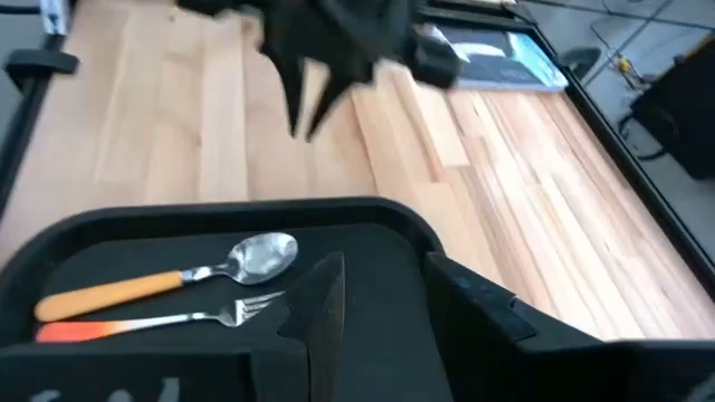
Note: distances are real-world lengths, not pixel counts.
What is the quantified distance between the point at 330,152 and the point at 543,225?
0.897ft

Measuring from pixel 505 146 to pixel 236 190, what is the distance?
36.5 cm

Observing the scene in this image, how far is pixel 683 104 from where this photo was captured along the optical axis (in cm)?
201.8

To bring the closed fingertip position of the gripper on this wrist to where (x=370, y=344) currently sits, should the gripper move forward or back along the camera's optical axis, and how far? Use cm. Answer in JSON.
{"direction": "forward", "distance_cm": 20.2}

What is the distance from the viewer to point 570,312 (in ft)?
1.24

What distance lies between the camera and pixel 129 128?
14.69 inches

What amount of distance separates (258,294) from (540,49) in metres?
0.66

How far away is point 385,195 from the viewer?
0.41m

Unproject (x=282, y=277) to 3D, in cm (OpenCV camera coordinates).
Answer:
(-6.6, 6.7, 32.4)

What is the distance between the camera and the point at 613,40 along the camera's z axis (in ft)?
9.86

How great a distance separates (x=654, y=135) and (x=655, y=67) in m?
1.18

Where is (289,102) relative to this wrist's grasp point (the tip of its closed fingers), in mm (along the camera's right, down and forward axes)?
(-60, -94, 161)

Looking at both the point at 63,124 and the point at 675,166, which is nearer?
the point at 63,124

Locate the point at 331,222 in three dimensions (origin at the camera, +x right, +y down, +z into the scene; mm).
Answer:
(-25, 20, 364)

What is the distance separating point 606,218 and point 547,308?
186 mm

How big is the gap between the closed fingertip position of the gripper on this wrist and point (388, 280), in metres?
0.25

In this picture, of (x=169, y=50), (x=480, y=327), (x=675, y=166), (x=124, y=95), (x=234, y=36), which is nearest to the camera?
(x=480, y=327)

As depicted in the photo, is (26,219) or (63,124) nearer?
(26,219)

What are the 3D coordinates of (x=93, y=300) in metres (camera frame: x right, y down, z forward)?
(-0.200, 0.075, 0.272)

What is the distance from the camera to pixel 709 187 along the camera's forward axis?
2113mm

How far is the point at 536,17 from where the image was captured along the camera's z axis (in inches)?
28.40

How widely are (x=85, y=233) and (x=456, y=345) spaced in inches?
12.68

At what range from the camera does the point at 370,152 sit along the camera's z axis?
43.8 centimetres

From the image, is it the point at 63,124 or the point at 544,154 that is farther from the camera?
the point at 544,154

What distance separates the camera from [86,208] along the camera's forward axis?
316mm

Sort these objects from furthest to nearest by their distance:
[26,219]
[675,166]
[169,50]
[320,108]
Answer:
[675,166]
[169,50]
[26,219]
[320,108]

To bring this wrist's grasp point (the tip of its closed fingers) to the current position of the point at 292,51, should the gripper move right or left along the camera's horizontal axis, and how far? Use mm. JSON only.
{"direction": "left", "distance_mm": 52}
